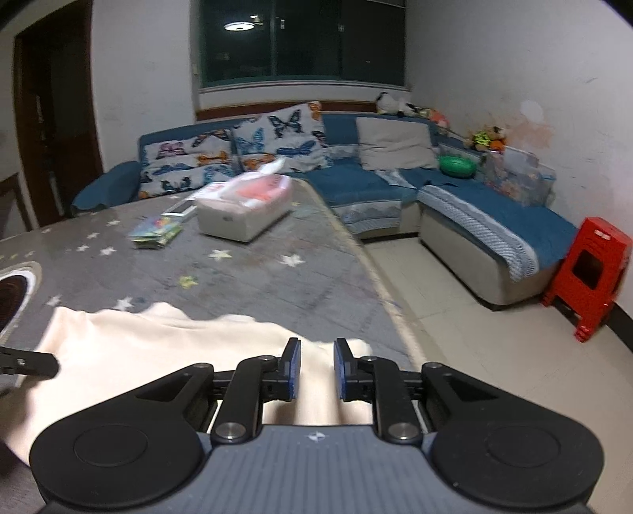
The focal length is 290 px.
Give the depth of the surface at 420,173 relative to the camera.
A: 0.59 m B: 1.70 m C: 1.00 m
B
In this photo, does the surface at 486,110 lie less than 1 m from the point the shot was taken from?
A: No B: Yes
A
Depth of the surface at 219,187 from the viewer?
A: 0.54 m B: 0.34 m
B
Between the surface at 486,110 and the surface at 141,342, how far is it?
A: 7.41 m B: 2.35 m C: 3.45 m D: 5.06 m
B
Work out how far the surface at 437,248 is from the surface at 403,206.
A: 0.44 m B: 0.29 m C: 0.20 m
B
